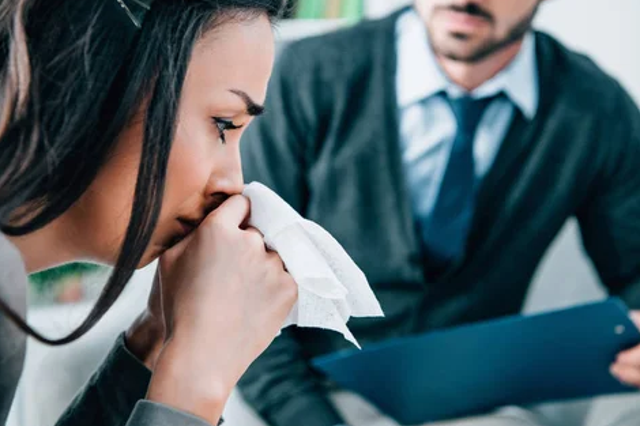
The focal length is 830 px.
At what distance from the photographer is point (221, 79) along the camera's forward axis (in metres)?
0.62

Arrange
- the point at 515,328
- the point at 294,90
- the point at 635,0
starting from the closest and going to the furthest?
the point at 515,328
the point at 294,90
the point at 635,0

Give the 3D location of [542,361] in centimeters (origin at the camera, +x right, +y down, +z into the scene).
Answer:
(27, 18, 101)

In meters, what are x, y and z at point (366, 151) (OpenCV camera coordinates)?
(0.07, -0.09, 1.21)

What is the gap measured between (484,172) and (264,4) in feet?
2.17

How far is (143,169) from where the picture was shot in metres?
0.57

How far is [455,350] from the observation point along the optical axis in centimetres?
96

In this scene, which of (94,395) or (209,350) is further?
(94,395)

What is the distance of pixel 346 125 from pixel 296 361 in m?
0.35

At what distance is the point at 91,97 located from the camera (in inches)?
21.7

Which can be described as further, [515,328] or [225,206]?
[515,328]

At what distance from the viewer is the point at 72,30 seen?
55 cm

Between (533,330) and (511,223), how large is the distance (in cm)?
36

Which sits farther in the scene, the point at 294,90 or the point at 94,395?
the point at 294,90

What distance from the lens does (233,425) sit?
105cm

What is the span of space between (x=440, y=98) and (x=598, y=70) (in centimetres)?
30

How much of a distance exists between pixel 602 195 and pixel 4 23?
3.35ft

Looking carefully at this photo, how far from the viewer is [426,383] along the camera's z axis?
1.03 meters

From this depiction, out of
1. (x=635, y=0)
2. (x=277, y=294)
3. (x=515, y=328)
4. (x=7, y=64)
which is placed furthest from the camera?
(x=635, y=0)

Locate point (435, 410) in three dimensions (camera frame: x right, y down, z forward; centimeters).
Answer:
(15, 26, 110)

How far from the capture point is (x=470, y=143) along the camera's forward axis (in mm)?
1248

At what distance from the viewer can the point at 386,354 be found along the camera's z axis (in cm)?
95

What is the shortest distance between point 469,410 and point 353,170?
37cm
